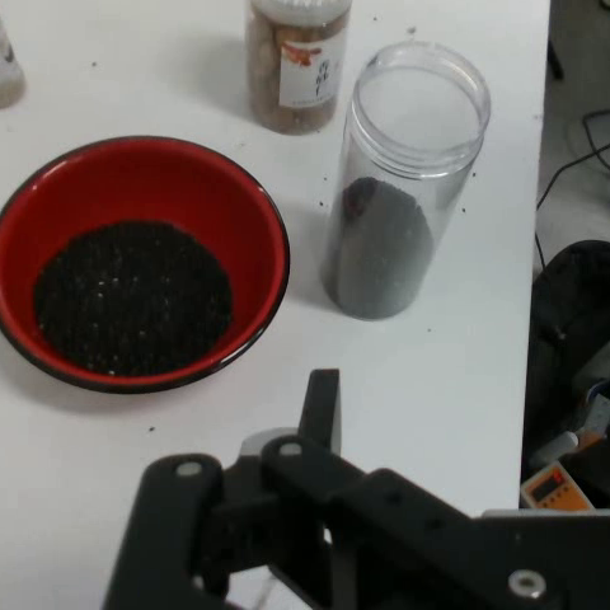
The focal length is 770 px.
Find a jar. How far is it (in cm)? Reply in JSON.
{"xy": [418, 113], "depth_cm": 33.7}
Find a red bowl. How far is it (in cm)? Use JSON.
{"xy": [176, 183], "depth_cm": 46.4}
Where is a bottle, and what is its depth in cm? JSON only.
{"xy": [0, 79], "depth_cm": 49.1}
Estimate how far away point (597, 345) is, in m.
0.932
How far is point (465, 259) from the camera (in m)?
0.515
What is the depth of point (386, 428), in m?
0.458
